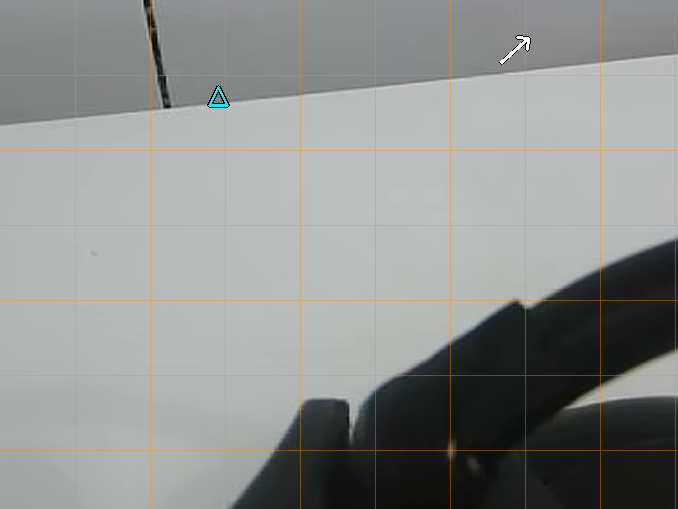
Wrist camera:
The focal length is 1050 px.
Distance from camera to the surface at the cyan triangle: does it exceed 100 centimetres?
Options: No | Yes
No
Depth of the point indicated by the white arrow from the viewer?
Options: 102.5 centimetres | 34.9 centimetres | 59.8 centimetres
59.8 centimetres
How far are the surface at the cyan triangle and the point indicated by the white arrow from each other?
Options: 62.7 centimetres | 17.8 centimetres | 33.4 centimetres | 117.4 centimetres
17.8 centimetres
